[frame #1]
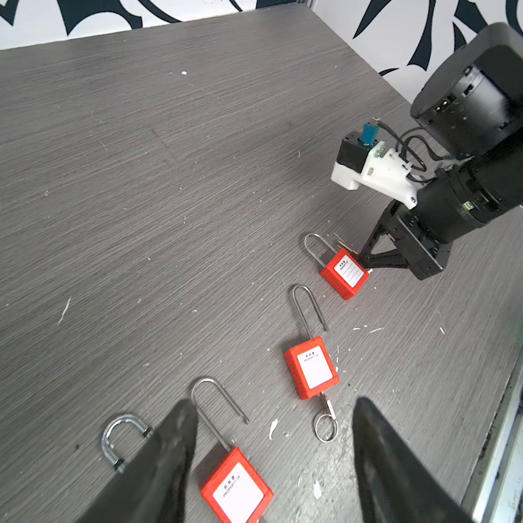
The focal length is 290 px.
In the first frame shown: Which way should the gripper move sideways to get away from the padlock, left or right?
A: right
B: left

B

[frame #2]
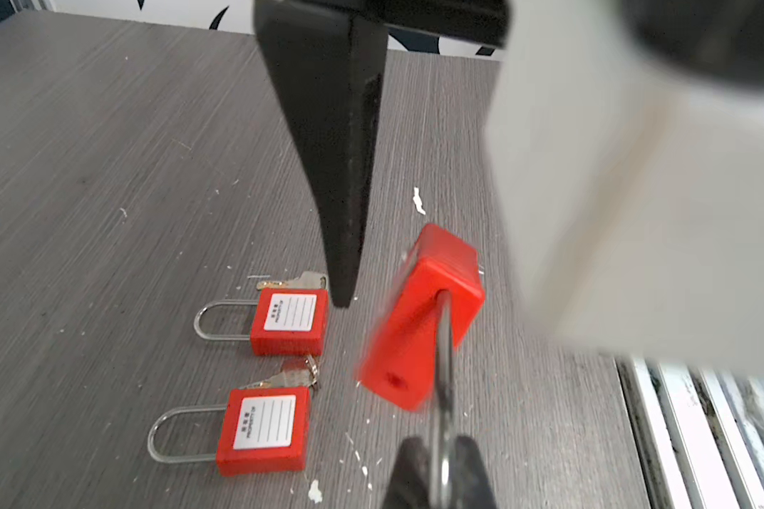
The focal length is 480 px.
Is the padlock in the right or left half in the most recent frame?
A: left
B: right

A

